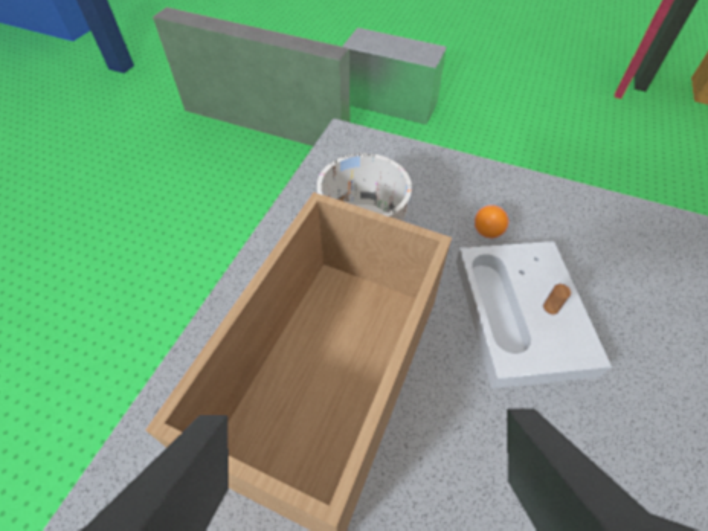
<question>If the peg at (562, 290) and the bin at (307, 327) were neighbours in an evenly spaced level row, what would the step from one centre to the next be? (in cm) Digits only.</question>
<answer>17.3</answer>
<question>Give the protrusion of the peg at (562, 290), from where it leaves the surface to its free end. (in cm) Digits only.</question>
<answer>2.4</answer>
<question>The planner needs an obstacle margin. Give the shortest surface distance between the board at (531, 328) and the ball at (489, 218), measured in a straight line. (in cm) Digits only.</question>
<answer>1.5</answer>
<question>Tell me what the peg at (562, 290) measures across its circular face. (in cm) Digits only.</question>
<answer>1.3</answer>
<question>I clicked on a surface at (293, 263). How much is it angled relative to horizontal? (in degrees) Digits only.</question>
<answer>90</answer>
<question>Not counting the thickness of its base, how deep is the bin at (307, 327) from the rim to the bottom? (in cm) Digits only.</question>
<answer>7.8</answer>
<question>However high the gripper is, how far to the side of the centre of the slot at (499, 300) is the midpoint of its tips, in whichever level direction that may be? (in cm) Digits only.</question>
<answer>18.4</answer>
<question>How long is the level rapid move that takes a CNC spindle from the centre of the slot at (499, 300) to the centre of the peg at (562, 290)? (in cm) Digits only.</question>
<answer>3.9</answer>
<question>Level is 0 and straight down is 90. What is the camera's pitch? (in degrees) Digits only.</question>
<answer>55</answer>
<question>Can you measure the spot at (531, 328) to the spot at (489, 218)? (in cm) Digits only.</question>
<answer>10.1</answer>
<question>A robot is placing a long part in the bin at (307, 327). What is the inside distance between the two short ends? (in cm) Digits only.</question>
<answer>16.4</answer>
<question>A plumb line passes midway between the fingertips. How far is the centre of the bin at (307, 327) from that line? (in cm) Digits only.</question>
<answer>10.2</answer>
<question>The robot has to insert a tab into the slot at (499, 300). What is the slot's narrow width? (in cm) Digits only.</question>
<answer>2.8</answer>
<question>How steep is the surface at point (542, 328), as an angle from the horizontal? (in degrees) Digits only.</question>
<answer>0</answer>
